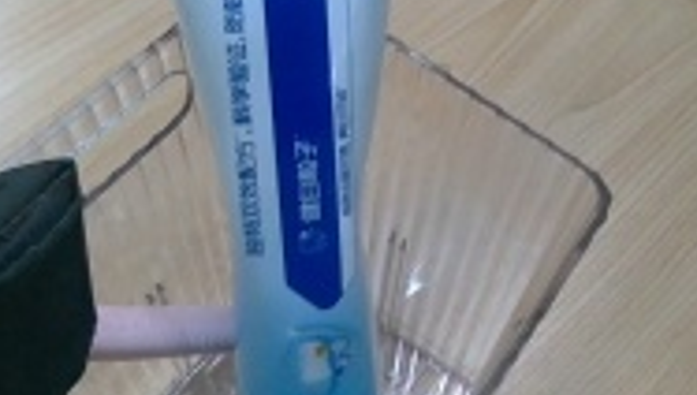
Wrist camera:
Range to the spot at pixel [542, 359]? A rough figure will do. 25 centimeters
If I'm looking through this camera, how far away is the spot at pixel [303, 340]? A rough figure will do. 16 centimeters
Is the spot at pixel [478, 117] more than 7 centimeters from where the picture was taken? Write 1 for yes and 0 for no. 1
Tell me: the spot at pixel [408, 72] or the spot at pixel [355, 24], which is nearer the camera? the spot at pixel [355, 24]
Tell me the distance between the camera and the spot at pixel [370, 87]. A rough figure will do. 16 centimeters
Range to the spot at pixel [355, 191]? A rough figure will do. 15 centimeters
